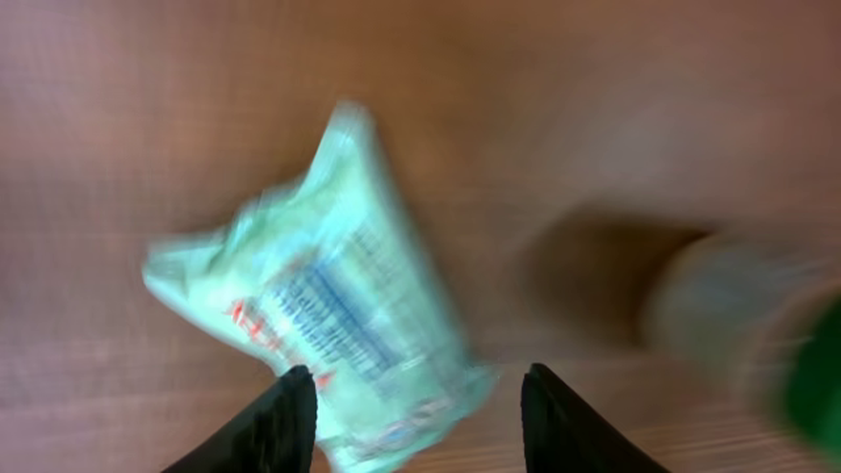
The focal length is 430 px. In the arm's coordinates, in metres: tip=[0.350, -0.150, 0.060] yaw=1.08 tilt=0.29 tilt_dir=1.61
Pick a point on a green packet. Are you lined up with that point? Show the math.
Green packet: at (308, 284)
Going straight down, the gripper lands at: (370, 266)
Offset right in the picture ≈ -0.022 m
Offset up in the picture ≈ 0.004 m
Picture right, in the arm's axes = (cos(yaw), sin(yaw)) = (cos(1.08), sin(1.08)) = (0.471, 0.882)
Picture up, in the arm's axes = (-sin(yaw), cos(yaw)) = (-0.882, 0.471)
Move = offset right * picture right + offset up * picture up = -0.022 * (0.471, 0.882) + 0.004 * (-0.882, 0.471) = (-0.014, -0.018) m
Target = tip + move = (0.350, -0.150) + (-0.014, -0.018) = (0.336, -0.168) m
Length of the move = sqrt((-0.014)^2 + (-0.018)^2) = 0.023 m
Lined up (within 0.02 m)? 0.023 >= 0.02, so no
